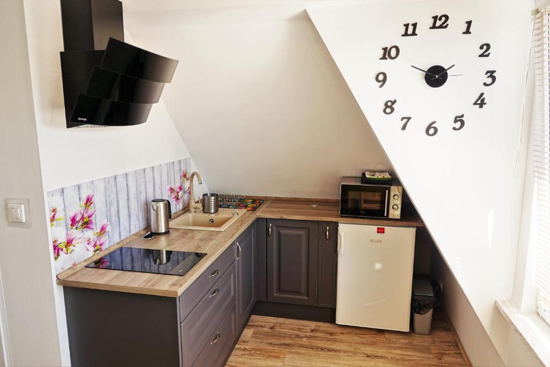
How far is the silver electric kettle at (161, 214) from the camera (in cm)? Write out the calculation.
Opposite edges: (160, 198), (160, 234)
Actual size ≈ 24.2 cm
Size in the image = 234 - 198 = 36 px
Focal length ≈ 390 px
Depth = focal length · actual size / size in the image = 390 · 24.2 / 36 = 262.2 cm
